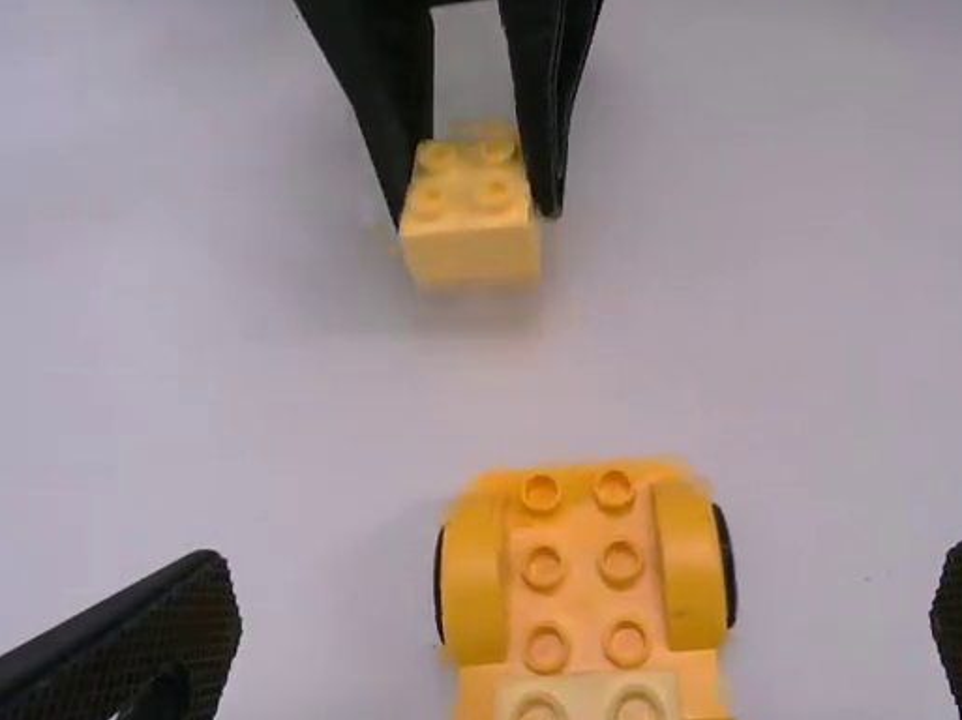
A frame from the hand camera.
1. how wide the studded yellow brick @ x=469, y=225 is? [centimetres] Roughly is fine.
3
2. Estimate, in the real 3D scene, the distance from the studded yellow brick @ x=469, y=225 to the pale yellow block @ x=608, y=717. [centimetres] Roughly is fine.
11
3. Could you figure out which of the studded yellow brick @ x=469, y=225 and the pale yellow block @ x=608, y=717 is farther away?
studded yellow brick
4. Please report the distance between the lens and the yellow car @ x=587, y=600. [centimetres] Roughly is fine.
15
